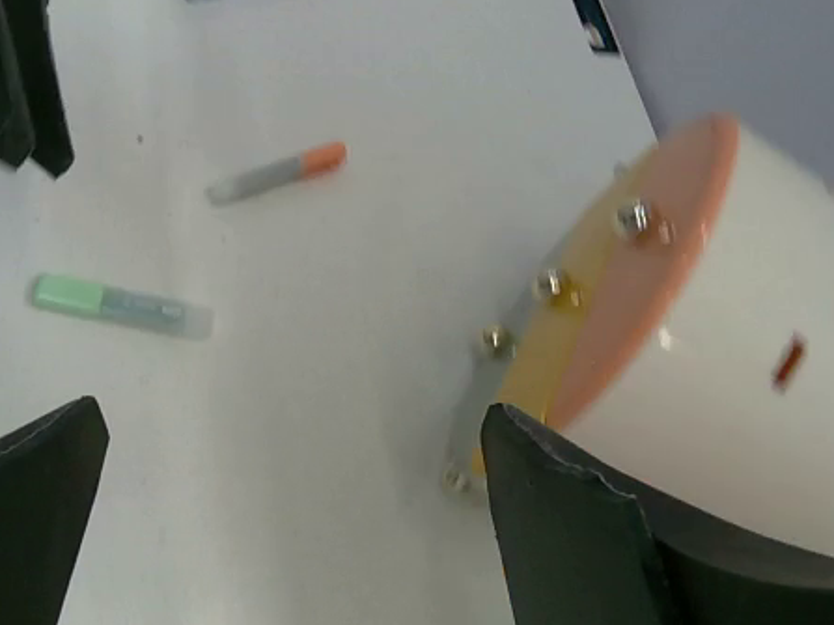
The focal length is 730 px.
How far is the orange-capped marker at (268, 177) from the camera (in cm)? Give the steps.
True size ≈ 11.4 cm
Opposite edges: (210, 197), (346, 152)
Apparent size = √((346 − 210)² + (197 − 152)²) = 143 px
Depth = focal length × true size / apparent size = 730 × 11.4 / 143 = 58.2 cm
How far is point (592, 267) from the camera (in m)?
0.397
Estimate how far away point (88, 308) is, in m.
0.479
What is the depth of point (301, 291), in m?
0.537
